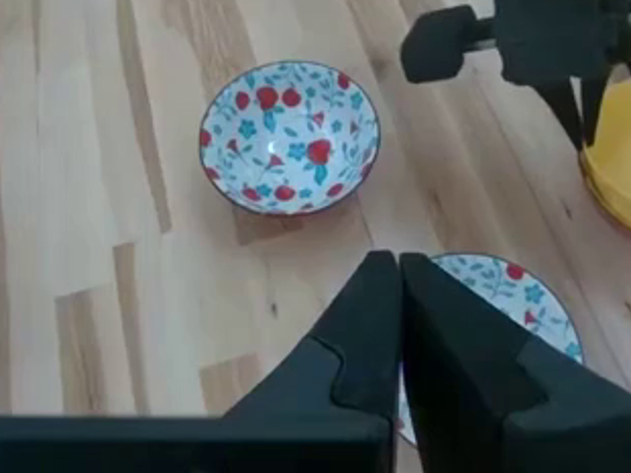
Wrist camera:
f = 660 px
Can I get the width of the floral mini bowl at (x=292, y=123)? Report lengths in cm.
Answer: 12.1
